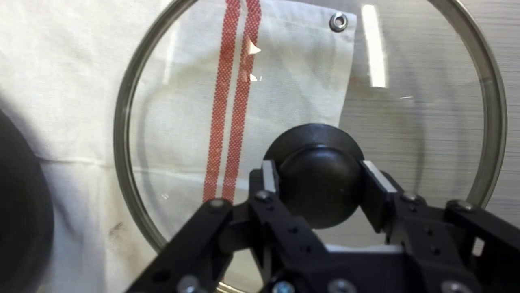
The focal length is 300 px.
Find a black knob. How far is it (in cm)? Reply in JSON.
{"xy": [319, 187], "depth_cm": 14.8}
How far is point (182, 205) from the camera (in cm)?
23.8
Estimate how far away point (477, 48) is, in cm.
18.1
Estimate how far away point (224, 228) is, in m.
0.108
